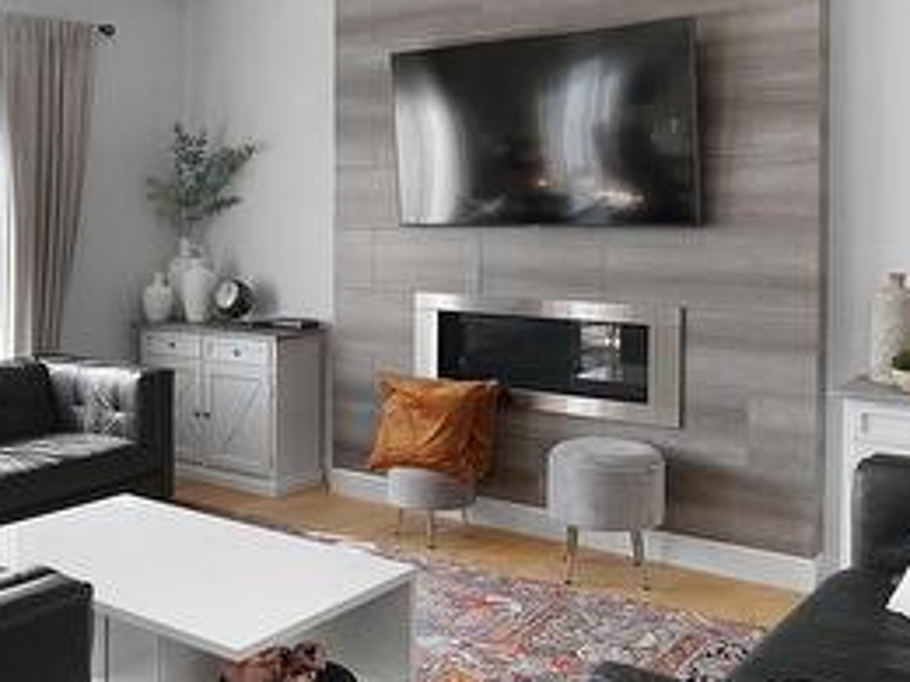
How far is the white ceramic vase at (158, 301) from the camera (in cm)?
589.8
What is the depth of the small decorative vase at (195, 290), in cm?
579.9
